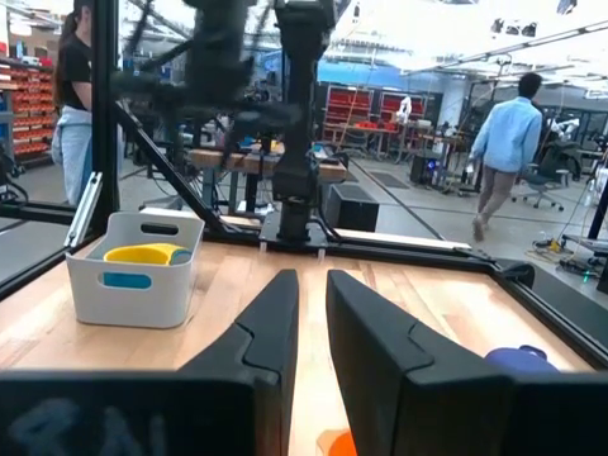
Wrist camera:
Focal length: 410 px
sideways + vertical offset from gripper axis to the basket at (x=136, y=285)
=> left by 0.158 m; down by 0.158 m
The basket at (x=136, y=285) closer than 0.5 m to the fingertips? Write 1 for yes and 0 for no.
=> 1
